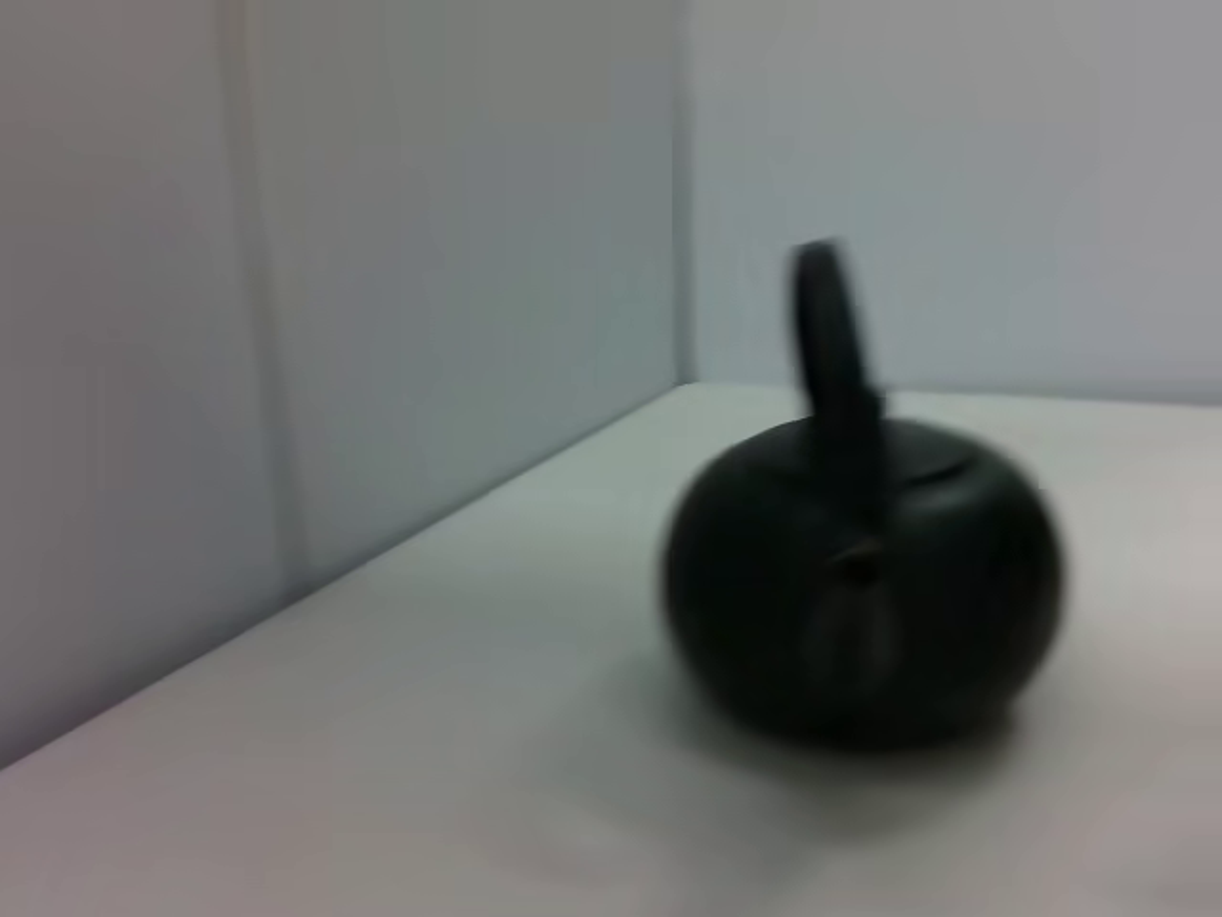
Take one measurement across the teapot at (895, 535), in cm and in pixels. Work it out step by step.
Actual size ≈ 11.7 cm
Opposite edges: (723, 454), (1060, 612)
Size in the image = √((1060 - 723)² + (612 - 454)²) = 372 px
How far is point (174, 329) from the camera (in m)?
0.455
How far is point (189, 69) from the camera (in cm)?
44.6
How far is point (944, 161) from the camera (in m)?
0.737
